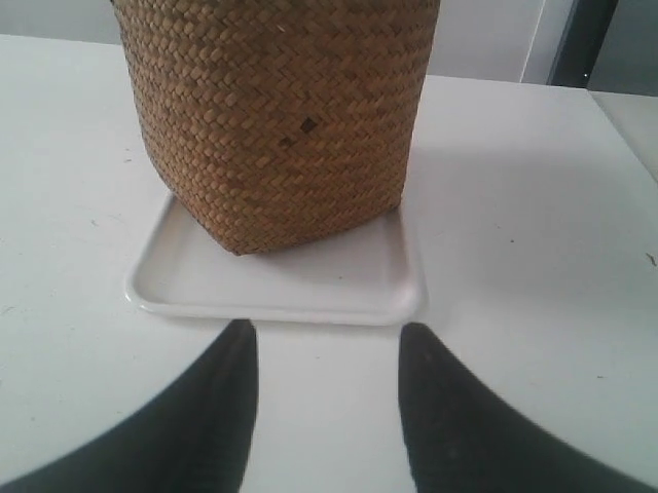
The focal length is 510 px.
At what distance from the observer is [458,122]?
59.1cm

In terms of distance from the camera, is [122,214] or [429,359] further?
[122,214]

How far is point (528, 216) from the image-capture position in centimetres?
44.5

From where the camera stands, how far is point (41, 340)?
314 millimetres

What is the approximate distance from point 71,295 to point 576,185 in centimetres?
44.4

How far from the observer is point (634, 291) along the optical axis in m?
0.373

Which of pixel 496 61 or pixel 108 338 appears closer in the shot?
pixel 108 338

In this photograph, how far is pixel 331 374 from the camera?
30.4 centimetres

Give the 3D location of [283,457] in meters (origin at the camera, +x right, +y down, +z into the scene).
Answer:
(-0.023, 0.119, 0.261)

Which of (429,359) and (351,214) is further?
(351,214)

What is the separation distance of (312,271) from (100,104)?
1.226 ft

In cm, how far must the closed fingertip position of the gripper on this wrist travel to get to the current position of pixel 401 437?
17.7

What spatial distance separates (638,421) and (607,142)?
1.210ft

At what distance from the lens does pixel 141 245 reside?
1.282ft

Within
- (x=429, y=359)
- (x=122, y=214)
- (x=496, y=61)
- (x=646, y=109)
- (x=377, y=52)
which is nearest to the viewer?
(x=429, y=359)

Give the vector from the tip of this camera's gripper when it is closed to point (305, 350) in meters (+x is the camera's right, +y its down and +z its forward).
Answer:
(-0.015, 0.045, 0.197)

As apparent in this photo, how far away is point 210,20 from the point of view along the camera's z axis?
0.861ft

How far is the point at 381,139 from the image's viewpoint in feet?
1.136

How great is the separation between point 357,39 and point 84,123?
384 mm

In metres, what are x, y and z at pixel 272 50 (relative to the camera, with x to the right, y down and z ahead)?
(-0.029, -0.093, 0.270)

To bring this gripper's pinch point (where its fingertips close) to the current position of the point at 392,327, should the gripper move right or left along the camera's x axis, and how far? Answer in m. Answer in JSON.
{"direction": "right", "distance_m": 0.041}

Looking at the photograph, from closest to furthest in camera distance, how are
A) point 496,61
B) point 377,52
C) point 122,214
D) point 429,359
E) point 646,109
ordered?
point 429,359 → point 377,52 → point 122,214 → point 646,109 → point 496,61

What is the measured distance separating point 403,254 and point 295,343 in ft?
0.400

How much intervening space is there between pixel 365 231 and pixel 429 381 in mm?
330

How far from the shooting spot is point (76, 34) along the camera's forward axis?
968mm

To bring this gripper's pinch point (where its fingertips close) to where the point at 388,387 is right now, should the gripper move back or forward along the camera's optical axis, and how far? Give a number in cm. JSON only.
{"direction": "forward", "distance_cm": 17.7}

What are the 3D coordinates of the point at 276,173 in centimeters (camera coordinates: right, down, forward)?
(-3.3, -3.3, 32.0)
